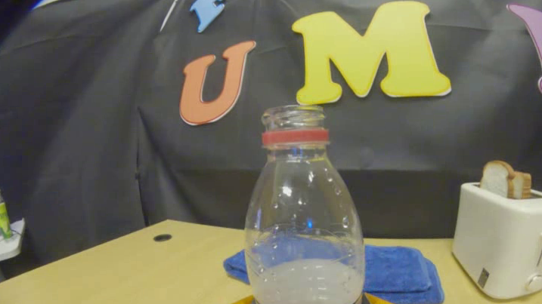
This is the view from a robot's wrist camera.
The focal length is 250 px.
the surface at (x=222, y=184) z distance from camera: 0.752 m
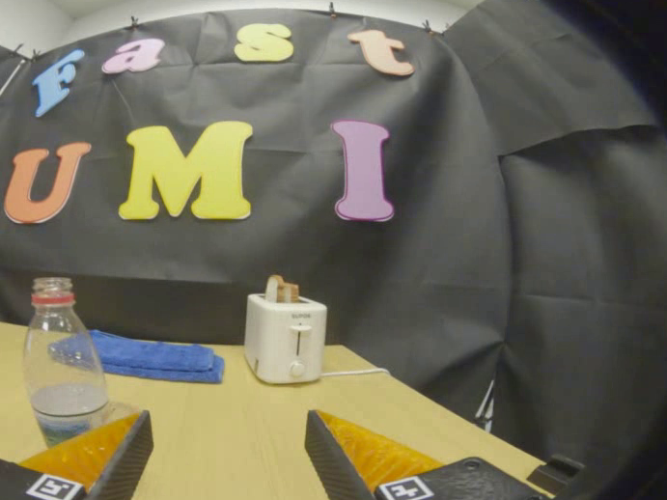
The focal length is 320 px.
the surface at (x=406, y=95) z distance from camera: 0.935 m
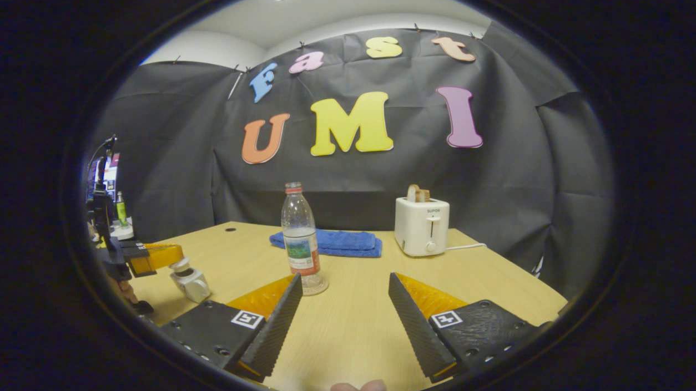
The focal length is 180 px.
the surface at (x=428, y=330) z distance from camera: 0.055 m
